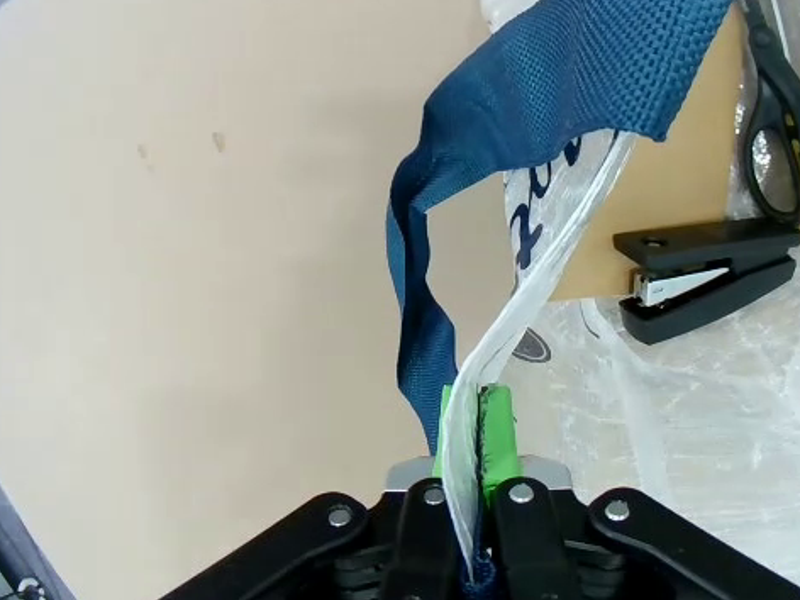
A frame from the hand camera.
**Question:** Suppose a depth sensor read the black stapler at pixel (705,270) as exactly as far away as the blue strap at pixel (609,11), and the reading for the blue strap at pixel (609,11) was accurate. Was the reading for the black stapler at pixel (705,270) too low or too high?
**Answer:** too low

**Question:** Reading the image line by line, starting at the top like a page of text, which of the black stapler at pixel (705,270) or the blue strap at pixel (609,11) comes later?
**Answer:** the black stapler

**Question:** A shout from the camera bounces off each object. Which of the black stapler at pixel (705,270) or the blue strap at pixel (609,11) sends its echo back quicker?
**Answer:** the blue strap

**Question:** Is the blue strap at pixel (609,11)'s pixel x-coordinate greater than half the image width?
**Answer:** yes

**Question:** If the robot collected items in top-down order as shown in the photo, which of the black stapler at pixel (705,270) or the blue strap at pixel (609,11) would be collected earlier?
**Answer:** the blue strap

